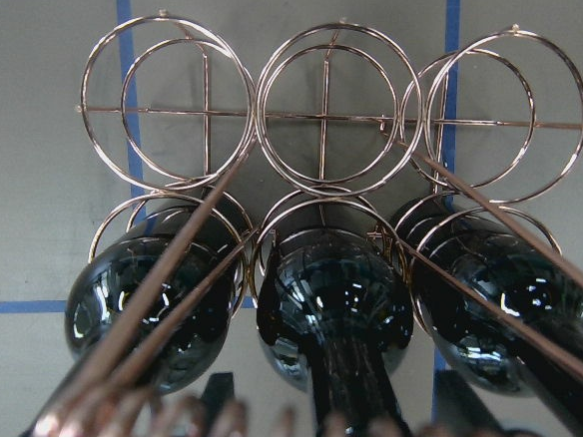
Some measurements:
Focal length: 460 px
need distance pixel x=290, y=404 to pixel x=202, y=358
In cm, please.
Just about 20.7 cm.
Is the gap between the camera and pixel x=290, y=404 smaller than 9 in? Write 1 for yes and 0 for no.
0
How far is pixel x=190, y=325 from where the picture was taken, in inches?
It's about 7.7 in away.
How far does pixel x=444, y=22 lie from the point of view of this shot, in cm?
Looks like 33.2 cm.
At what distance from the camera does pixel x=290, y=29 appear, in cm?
It's about 33.3 cm away.
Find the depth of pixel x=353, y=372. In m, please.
About 0.144 m from the camera.
